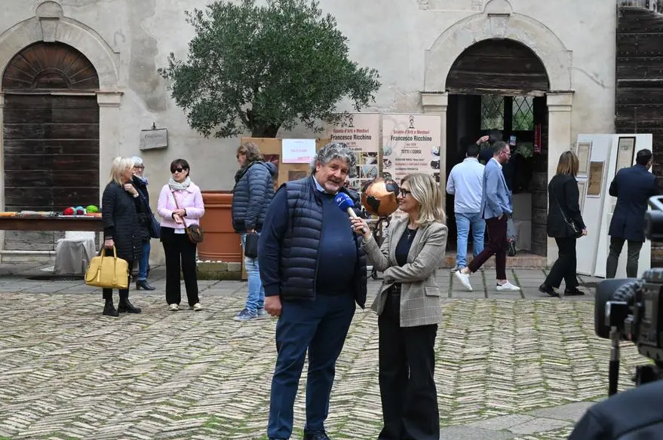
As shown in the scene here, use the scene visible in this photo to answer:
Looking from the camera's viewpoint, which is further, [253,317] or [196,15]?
[196,15]

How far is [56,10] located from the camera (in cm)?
1622

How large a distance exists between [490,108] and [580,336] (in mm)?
9152

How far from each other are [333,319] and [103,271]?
215 inches

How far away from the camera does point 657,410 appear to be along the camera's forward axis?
61.8 inches

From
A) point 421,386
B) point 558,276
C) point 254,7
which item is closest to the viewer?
point 421,386

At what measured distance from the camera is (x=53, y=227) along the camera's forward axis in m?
14.3

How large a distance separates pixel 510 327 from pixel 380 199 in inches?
71.3

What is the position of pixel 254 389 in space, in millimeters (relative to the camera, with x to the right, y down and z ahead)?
(-564, 1248, 7682)

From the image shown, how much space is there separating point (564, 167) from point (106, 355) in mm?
6242

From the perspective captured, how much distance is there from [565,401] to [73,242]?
369 inches

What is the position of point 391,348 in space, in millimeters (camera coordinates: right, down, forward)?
(337, 719, 5855)

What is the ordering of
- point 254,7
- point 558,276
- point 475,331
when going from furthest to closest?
point 254,7
point 558,276
point 475,331

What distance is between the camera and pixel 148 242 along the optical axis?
13.6m

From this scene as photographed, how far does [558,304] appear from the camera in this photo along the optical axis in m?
12.1

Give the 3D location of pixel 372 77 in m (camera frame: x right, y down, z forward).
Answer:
(0.62, -2.16, 15.84)

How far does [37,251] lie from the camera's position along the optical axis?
16.6 m

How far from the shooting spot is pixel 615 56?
16.0m

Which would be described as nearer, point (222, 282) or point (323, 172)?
point (323, 172)

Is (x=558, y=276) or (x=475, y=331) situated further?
(x=558, y=276)

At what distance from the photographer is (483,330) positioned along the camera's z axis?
1019 cm

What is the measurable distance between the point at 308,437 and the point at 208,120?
9385 millimetres

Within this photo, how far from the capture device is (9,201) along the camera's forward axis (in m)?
16.4
